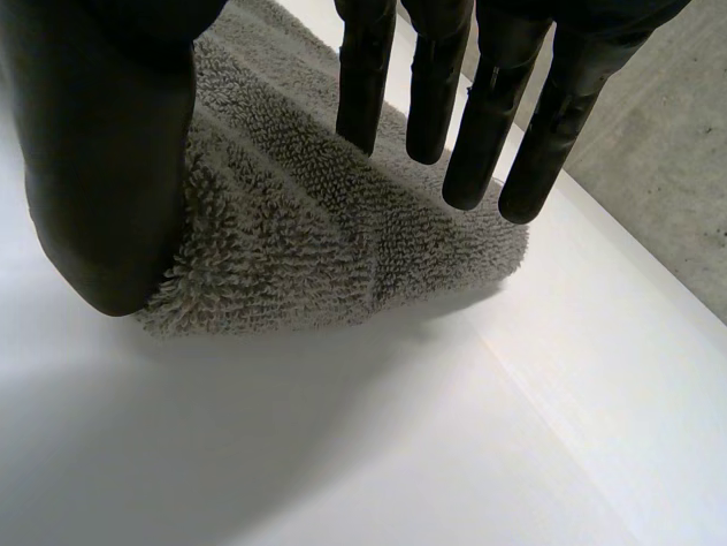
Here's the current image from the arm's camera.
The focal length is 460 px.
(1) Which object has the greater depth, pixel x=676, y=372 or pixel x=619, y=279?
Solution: pixel x=619, y=279
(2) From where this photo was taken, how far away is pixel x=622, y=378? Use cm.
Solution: 35.3
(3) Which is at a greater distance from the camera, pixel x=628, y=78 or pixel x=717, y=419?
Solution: pixel x=628, y=78
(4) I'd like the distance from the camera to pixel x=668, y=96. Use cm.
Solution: 60.0
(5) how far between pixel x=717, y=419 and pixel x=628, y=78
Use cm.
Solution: 47.2
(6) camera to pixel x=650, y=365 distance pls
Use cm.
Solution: 38.7
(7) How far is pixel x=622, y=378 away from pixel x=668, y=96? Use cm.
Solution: 45.2
